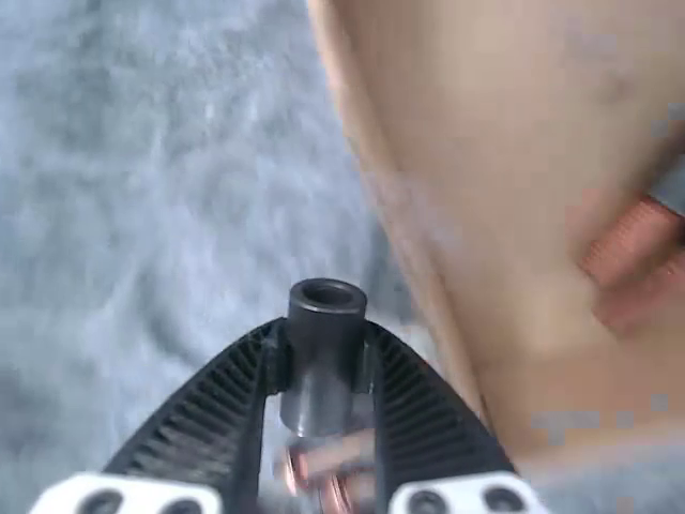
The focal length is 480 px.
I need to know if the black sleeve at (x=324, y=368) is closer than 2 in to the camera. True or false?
False
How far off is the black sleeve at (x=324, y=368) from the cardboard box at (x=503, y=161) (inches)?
Best guess: 3.1 in.
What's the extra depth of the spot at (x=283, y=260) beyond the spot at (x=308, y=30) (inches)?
Just about 0.9 in.
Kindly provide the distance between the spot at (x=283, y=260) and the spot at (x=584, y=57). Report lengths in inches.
Close to 4.0 in.
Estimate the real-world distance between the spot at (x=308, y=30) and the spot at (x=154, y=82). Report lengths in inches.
Around 1.7 in, point to point.
